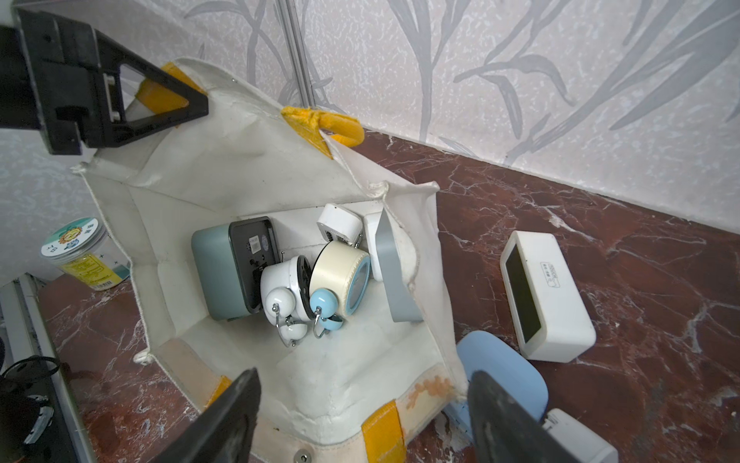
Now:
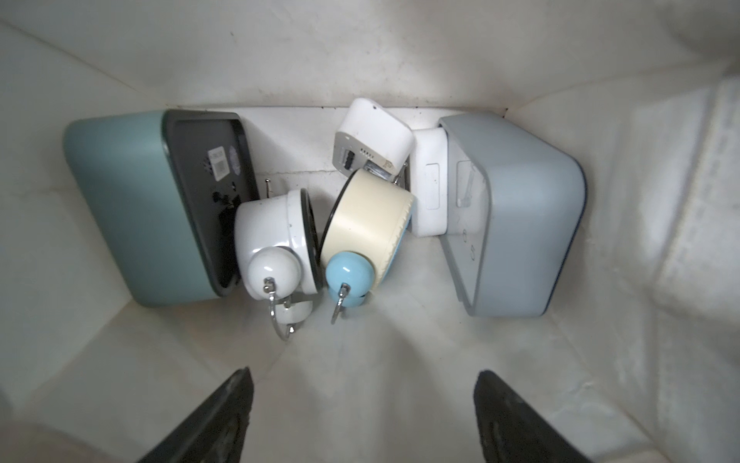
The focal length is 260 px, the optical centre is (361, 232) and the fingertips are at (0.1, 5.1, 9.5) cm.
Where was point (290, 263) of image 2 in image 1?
[288, 296]
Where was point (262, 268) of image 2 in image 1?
[272, 299]
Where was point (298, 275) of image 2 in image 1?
[293, 303]
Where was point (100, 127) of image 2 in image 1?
[203, 232]
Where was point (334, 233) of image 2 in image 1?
[314, 278]
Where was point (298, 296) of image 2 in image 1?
[296, 318]
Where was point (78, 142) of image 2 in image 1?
[195, 240]
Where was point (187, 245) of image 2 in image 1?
[236, 285]
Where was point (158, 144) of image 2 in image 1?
[226, 237]
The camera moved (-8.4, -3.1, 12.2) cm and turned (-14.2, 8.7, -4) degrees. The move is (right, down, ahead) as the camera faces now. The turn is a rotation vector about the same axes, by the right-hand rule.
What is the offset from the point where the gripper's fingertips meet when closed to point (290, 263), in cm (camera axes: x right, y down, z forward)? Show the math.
Match in image 1: (288, 296)
Lens distortion: small
Without the rotation = (288, 296) rotated by (14.2, -8.7, 4) degrees = (244, 225)
Disparity in x = 244 - 290 = -46 px
Pixels from centre = 244 - 361 = -117 px
Depth = (focal length · move right - pixels from centre · move ahead) / disparity = (260 · (-8.4) - (-117) · 12.2) / (-46) = (-2184 - (-1427.4)) / (-46) = -756.6 / (-46) = 16.4 cm
Right of the camera ≈ -4.4 cm
Down from the camera ≈ 1.8 cm
Offset = (right, down, depth) - fingertips = (-4.4, 1.8, 16.4) - (0.1, 5.1, 9.5) = (-4.5, -3.3, 6.9) cm
Would closing now pinch that exact spot? no
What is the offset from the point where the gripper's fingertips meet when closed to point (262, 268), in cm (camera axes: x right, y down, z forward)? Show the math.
Match in image 1: (272, 299)
Lens distortion: small, but non-square pixels can throw off triangulation
Depth ≈ 16.4 cm
Right of the camera ≈ -6.2 cm
Down from the camera ≈ 2.1 cm
Offset = (right, down, depth) - fingertips = (-6.2, 2.1, 16.4) - (0.1, 5.1, 9.5) = (-6.3, -3.0, 6.9) cm
Would closing now pinch that exact spot? no
